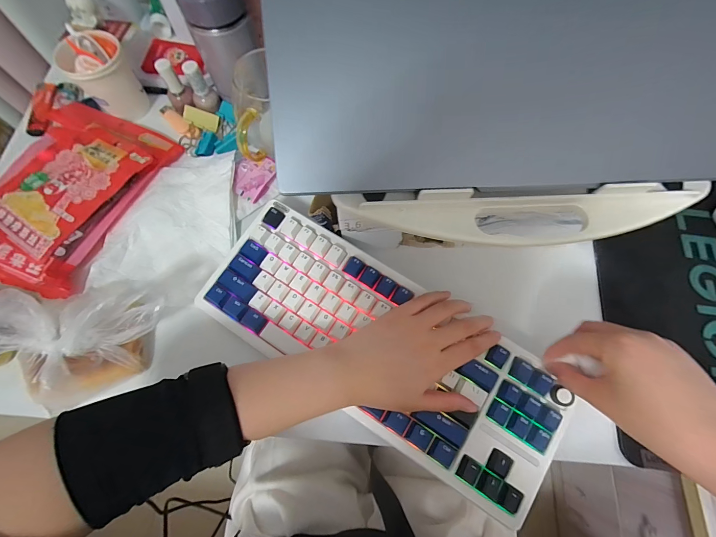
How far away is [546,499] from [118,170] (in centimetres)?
127.6

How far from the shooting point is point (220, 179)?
37.3cm

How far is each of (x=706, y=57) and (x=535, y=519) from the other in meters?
1.163

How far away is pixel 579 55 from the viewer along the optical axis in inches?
9.65

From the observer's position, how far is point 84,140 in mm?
383

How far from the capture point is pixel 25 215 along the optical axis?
13.39 inches

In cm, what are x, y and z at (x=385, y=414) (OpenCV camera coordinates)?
(2.6, 13.4, 29.1)

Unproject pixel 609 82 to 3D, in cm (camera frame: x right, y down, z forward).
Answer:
(19.6, -14.5, 24.7)

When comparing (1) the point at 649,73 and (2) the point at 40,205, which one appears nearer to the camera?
(1) the point at 649,73

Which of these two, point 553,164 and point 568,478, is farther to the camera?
point 568,478

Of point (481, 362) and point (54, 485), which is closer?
point (54, 485)

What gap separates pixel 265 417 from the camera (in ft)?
0.731

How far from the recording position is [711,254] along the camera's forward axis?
37.2 centimetres

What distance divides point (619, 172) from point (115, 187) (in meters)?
0.500

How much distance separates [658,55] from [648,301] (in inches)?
9.85

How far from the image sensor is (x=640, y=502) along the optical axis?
655 mm

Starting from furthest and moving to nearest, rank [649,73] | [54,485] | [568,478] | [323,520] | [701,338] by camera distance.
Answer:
[568,478], [323,520], [701,338], [649,73], [54,485]

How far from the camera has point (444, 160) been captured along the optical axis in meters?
0.274

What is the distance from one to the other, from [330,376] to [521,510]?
7.97 inches

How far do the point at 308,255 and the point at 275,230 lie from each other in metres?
0.050

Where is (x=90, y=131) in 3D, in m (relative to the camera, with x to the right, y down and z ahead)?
(-0.337, -0.172, 0.400)

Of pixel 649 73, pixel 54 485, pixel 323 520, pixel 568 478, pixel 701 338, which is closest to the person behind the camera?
pixel 54 485

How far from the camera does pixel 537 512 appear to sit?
93.3cm
